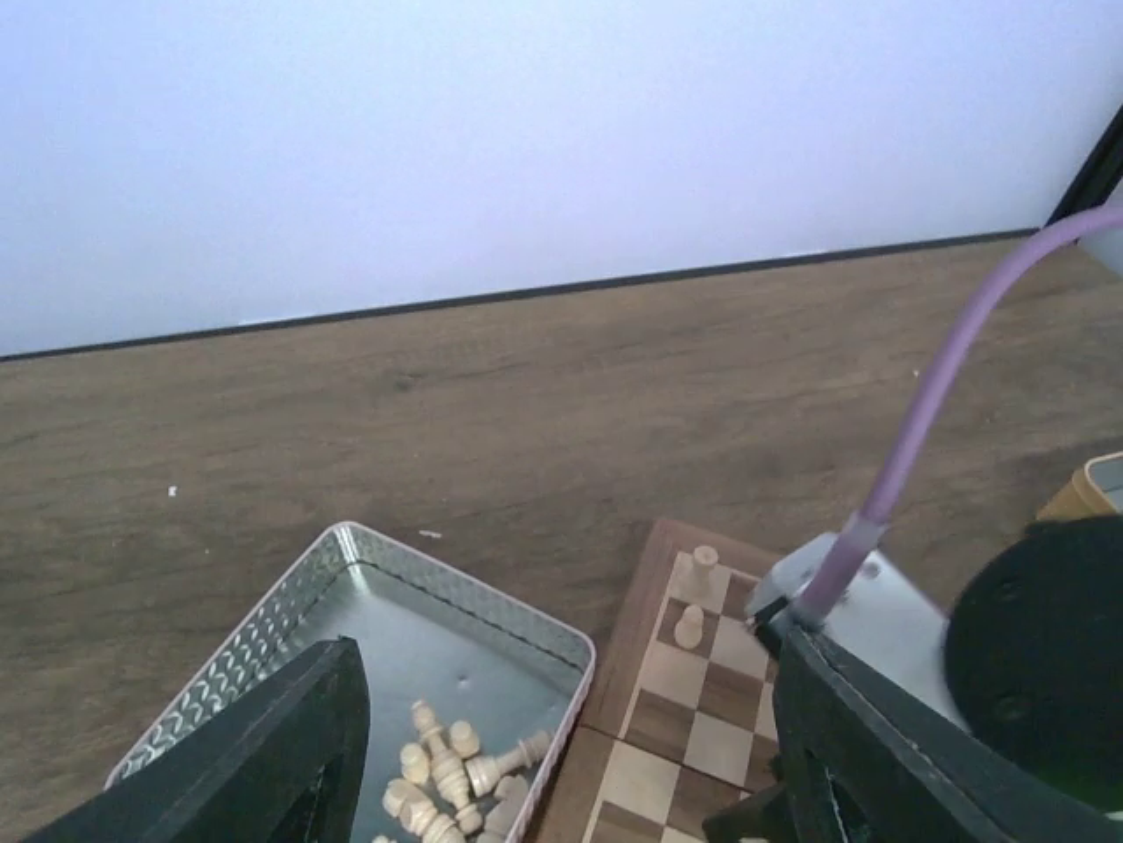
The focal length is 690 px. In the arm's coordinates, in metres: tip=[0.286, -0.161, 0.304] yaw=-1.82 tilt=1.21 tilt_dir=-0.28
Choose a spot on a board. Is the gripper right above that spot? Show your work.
Board: pixel (676, 727)
Going straight down, the gripper lands: below the picture
Error right in the picture ≈ 0.068 m
Error up in the picture ≈ 0.094 m
Picture right, in the arm's axes = (cos(yaw), sin(yaw)) = (cos(-1.82), sin(-1.82)) = (-0.247, -0.969)
Picture up, in the arm's axes = (-sin(yaw), cos(yaw)) = (0.969, -0.247)
Move = error right × picture right + error up × picture up = 0.068 × (-0.247, -0.969) + 0.094 × (0.969, -0.247) = (0.074, -0.089) m
Target = tip + move = (0.286, -0.161) + (0.074, -0.089) = (0.360, -0.250) m
Distance to move = √(0.074² + (-0.089)²) = 0.116 m
Lined up (within 0.02 m)? 0.116 ≥ 0.02, so no
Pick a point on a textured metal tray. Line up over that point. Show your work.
Textured metal tray: pixel (446, 640)
Going straight down, the gripper lands: below the picture
Error right in the picture ≈ -0.057 m
Error up in the picture ≈ 0.151 m
Picture right, in the arm's axes = (cos(yaw), sin(yaw)) = (cos(-1.82), sin(-1.82)) = (-0.247, -0.969)
Picture up, in the arm's axes = (-sin(yaw), cos(yaw)) = (0.969, -0.247)
Move = error right × picture right + error up × picture up = -0.057 × (-0.247, -0.969) + 0.151 × (0.969, -0.247) = (0.160, 0.018) m
Target = tip + move = (0.286, -0.161) + (0.160, 0.018) = (0.446, -0.143) m
Distance to move = √(0.160² + 0.018²) = 0.161 m
Lined up to begin with (within 0.02 m)? 0.161 ≥ 0.02, so no
